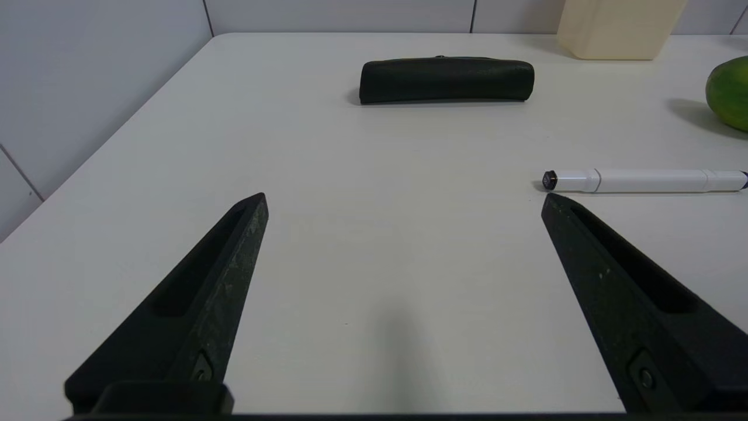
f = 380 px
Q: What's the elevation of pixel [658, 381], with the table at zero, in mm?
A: 102 mm
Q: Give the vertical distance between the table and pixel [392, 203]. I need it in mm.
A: 0 mm
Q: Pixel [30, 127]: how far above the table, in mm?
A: 36 mm
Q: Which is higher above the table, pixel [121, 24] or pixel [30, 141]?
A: pixel [121, 24]
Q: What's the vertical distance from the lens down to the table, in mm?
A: 174 mm
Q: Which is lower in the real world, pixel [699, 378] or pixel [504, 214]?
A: pixel [504, 214]
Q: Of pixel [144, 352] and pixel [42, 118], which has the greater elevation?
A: pixel [144, 352]
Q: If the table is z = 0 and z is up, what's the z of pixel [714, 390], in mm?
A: 112 mm
